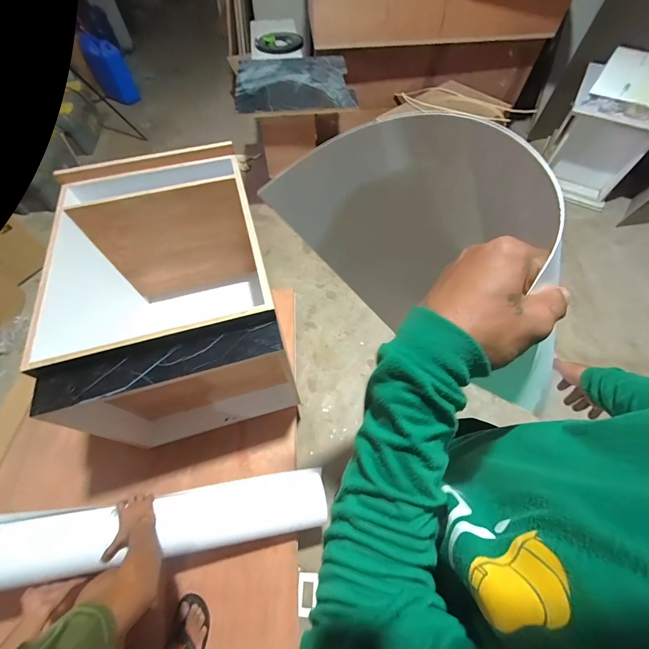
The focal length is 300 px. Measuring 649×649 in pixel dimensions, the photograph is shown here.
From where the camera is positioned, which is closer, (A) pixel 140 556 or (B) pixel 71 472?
(A) pixel 140 556

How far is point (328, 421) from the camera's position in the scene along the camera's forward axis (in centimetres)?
137.3

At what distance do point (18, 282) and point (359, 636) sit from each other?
2.339m

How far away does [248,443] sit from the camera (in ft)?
4.011

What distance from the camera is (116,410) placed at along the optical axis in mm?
1018

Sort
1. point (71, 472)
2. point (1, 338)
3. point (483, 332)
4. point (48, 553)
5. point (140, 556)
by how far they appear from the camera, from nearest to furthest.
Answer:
1. point (483, 332)
2. point (140, 556)
3. point (48, 553)
4. point (71, 472)
5. point (1, 338)

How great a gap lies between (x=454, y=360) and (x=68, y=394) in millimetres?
910

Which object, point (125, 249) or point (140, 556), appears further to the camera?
point (125, 249)

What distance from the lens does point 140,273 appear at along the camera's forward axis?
1.330m

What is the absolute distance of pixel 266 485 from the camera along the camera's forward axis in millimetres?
1021

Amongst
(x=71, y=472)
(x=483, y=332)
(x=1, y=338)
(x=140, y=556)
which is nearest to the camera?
(x=483, y=332)

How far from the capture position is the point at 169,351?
31.69 inches

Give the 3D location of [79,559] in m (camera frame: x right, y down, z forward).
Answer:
(-0.700, 0.672, 0.851)

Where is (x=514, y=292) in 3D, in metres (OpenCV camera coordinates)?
(0.122, -0.020, 0.192)

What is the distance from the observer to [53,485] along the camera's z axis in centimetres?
116.2

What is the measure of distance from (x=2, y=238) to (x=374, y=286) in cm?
211.9

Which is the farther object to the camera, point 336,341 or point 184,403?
point 336,341

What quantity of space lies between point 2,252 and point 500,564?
239.4cm

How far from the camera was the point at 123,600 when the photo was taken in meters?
0.586

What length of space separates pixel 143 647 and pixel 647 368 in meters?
2.357

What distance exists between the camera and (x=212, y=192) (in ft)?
3.770

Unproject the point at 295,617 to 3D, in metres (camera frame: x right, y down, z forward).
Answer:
(-0.091, 0.924, 0.941)

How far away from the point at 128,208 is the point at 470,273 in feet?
4.251
